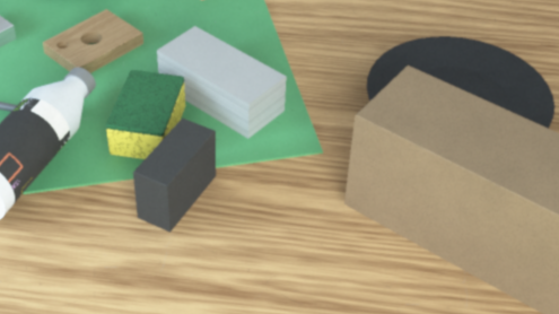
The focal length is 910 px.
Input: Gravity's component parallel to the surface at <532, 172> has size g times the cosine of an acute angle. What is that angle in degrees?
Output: 90°.
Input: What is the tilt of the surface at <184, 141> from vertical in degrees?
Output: 90°.
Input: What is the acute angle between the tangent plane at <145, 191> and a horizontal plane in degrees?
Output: 90°.
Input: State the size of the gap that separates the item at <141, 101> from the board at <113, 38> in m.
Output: 0.066 m.
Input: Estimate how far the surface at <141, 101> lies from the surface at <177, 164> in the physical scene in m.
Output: 0.118 m.
